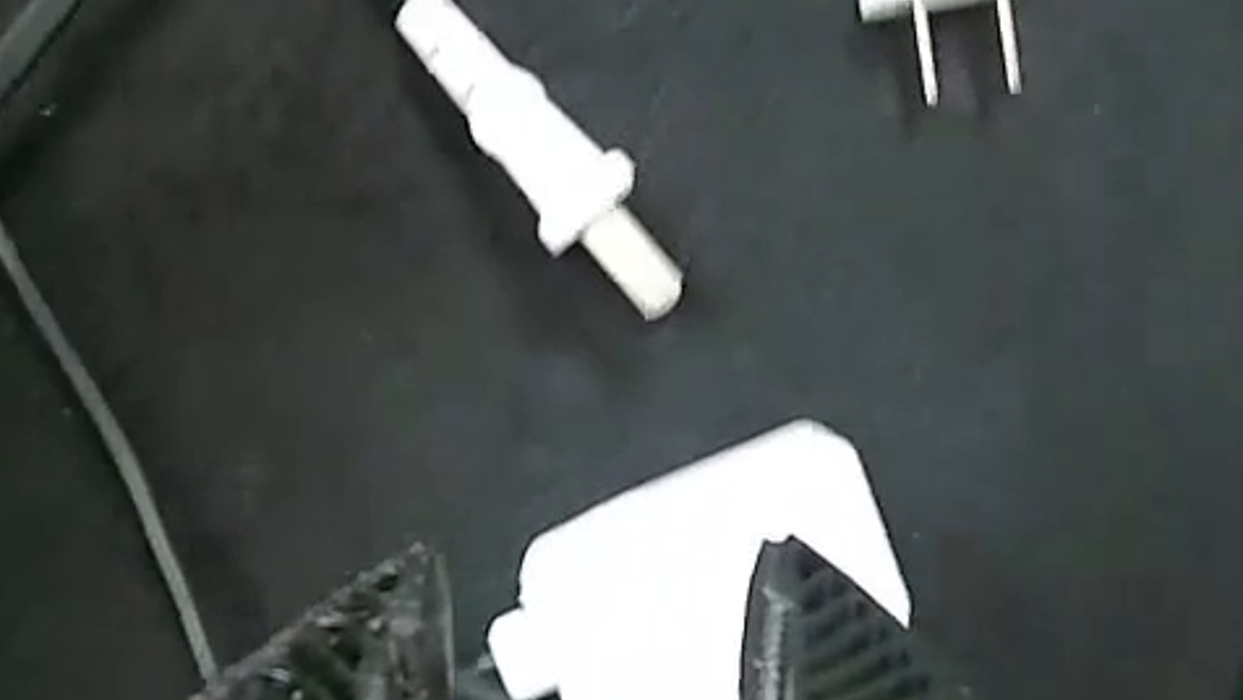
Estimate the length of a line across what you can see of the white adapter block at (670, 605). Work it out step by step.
Actual size ≈ 6.1 cm
Edges: (499, 679), (881, 516)
Size in the image = sqrt((881 - 499)^2 + (679 - 516)^2) = 415 px
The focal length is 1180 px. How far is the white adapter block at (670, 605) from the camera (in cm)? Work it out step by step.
Distance = focal length * actual size / size in the image = 1180 * 6.1 / 415 = 17.3 cm
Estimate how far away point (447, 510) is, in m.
0.177
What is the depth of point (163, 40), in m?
0.168
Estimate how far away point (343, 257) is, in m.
0.173
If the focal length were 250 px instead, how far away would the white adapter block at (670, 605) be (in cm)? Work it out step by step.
Distance = focal length * actual size / size in the image = 250 * 6.1 / 415 = 3.7 cm
